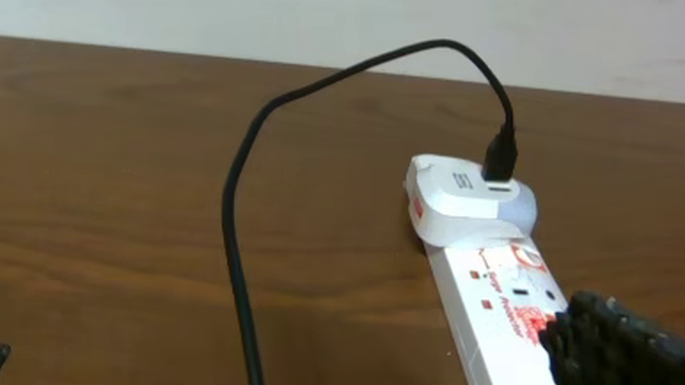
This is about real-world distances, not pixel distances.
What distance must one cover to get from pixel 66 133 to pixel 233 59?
219mm

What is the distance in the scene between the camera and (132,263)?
1.104 feet

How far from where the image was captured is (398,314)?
13.54 inches

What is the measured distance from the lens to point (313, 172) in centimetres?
44.7

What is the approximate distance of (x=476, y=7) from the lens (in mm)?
604

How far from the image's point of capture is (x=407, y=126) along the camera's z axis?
532mm

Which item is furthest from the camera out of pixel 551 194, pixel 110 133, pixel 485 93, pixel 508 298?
pixel 485 93

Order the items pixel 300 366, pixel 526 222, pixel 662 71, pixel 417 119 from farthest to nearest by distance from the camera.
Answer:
1. pixel 662 71
2. pixel 417 119
3. pixel 526 222
4. pixel 300 366

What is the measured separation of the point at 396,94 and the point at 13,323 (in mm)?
411

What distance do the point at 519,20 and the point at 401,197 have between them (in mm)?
289

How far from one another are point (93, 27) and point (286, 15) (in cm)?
20.8

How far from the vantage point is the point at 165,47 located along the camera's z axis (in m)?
0.596

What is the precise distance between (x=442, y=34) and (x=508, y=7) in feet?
0.226

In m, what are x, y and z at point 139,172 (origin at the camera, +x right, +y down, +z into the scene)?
(-0.150, -0.014, 0.410)

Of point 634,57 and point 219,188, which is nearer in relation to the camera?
point 219,188

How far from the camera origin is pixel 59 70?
522 mm

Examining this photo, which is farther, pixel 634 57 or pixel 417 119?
pixel 634 57

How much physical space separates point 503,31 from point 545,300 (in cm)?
36.6

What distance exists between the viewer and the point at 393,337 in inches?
12.98

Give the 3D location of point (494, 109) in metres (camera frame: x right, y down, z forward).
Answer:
(0.147, -0.084, 0.592)

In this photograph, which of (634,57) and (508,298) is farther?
(634,57)

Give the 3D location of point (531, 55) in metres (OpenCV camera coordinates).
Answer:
(0.199, -0.148, 0.640)

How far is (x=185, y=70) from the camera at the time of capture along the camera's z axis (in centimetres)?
56.3
